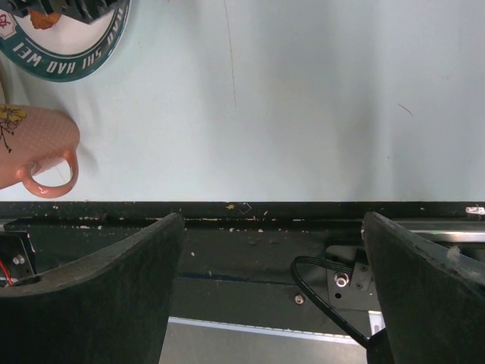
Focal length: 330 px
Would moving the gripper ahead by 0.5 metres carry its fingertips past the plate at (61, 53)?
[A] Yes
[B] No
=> A
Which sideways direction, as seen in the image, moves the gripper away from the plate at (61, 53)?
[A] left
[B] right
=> B
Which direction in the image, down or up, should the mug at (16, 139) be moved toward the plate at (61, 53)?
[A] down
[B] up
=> B
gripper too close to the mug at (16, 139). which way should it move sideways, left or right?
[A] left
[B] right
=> B
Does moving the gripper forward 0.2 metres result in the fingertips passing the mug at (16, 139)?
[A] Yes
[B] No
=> A
